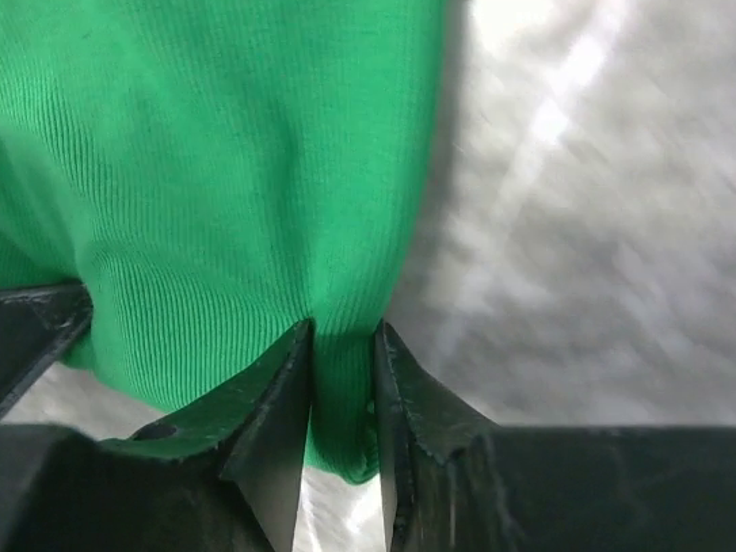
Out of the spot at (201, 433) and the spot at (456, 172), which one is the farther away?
spot at (456, 172)

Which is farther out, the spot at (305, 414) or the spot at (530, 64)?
spot at (305, 414)

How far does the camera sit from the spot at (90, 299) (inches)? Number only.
7.4

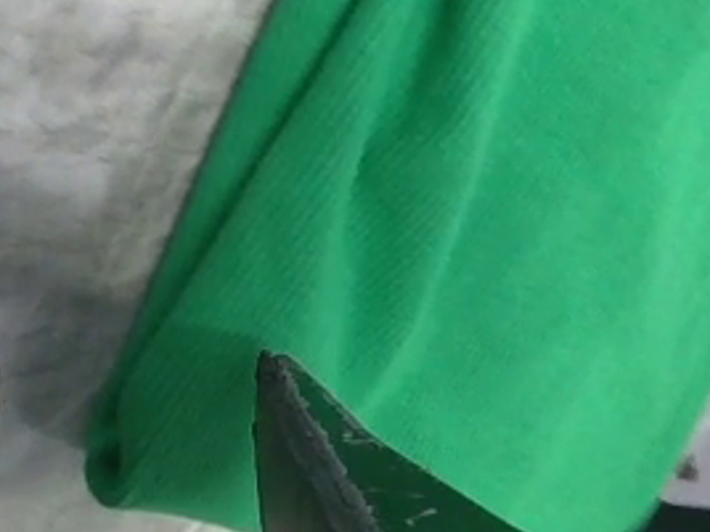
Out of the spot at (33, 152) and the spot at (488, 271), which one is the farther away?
spot at (488, 271)

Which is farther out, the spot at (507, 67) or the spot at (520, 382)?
spot at (520, 382)

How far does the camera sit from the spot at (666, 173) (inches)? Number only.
8.7

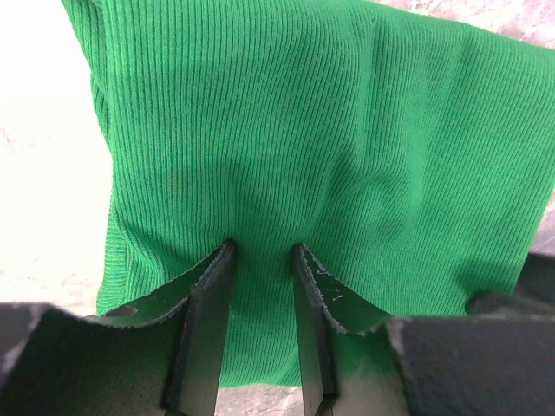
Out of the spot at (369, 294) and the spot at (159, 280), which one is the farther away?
spot at (369, 294)

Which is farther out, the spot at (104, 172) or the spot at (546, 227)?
spot at (546, 227)

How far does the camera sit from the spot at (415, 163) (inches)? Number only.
5.6

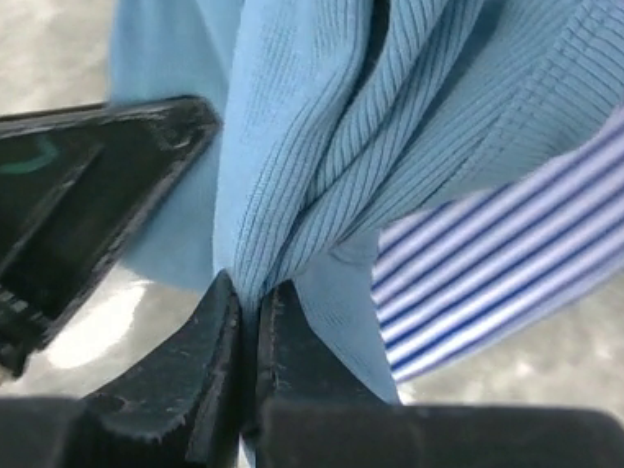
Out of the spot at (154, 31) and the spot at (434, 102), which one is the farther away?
spot at (154, 31)

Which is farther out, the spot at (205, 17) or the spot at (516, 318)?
spot at (516, 318)

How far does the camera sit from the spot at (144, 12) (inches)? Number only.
8.7

